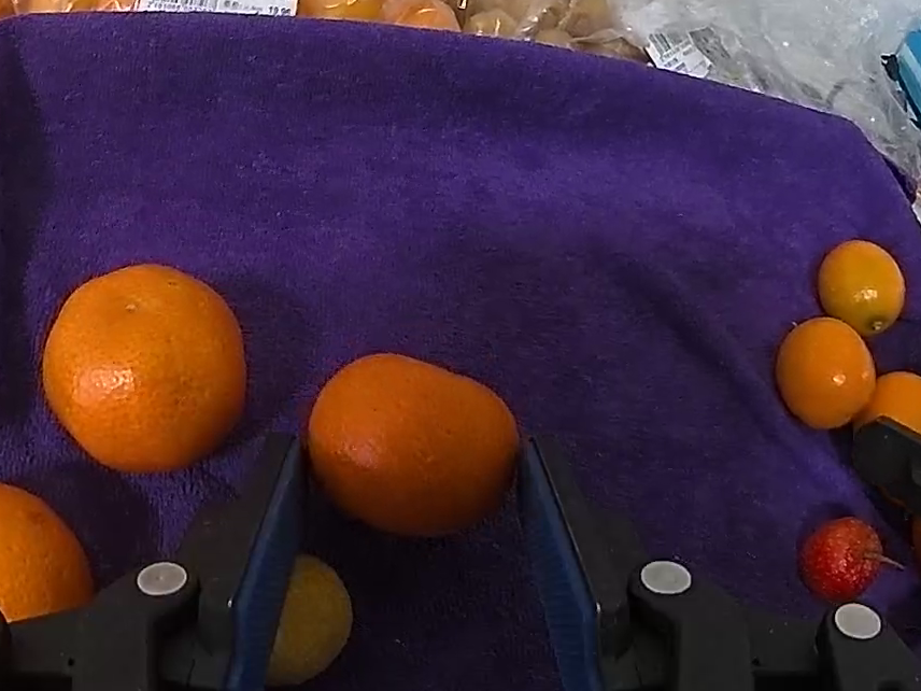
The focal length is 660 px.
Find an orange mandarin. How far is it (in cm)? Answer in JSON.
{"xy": [412, 439], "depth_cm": 10.4}
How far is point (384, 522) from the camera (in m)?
0.106
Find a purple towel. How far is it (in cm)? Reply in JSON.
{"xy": [424, 205], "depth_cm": 19.6}
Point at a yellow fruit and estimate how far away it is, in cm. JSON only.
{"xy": [310, 618], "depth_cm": 10.6}
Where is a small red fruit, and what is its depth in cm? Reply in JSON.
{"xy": [838, 554], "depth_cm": 13.4}
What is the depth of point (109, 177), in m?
0.175
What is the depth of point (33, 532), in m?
0.097
